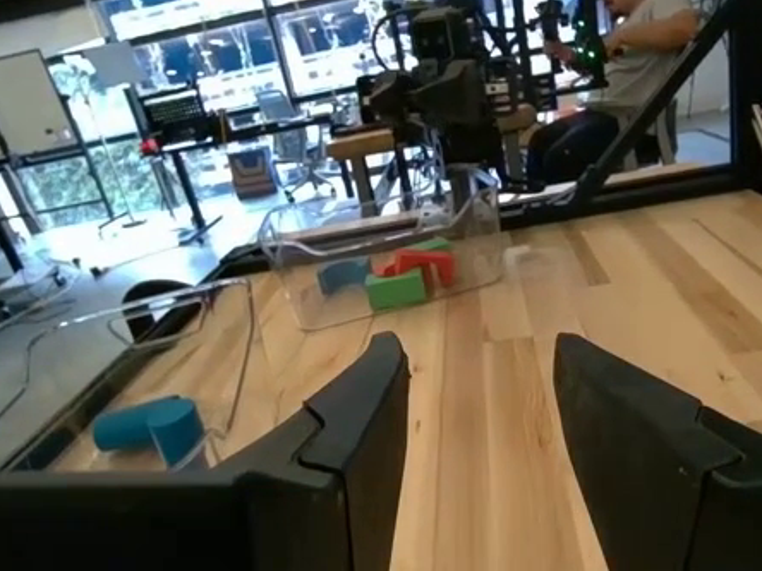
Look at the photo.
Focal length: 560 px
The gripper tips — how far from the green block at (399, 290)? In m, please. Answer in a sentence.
The separation between the fingertips and the green block at (399, 290) measures 0.409 m.
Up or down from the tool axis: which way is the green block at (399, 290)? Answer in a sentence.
In gripper coordinates, the vertical direction toward the green block at (399, 290) is down.
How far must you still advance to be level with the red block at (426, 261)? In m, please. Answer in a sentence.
Measured along the approach axis, the fingertips are short of the red block at (426, 261) by 0.388 m.
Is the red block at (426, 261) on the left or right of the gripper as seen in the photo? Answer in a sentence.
The lateral correction needed for the red block at (426, 261) is to the left.
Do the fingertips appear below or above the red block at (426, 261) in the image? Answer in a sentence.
In the image, the fingertips are below the red block at (426, 261).
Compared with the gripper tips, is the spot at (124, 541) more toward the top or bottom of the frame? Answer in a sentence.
The spot at (124, 541) is nearer the bottom of the frame than the gripper tips.
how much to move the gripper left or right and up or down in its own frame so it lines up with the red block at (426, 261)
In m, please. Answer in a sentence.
To line the gripper up with the red block at (426, 261) in its own frame, it should move 0.014 m left and 0.114 m down.
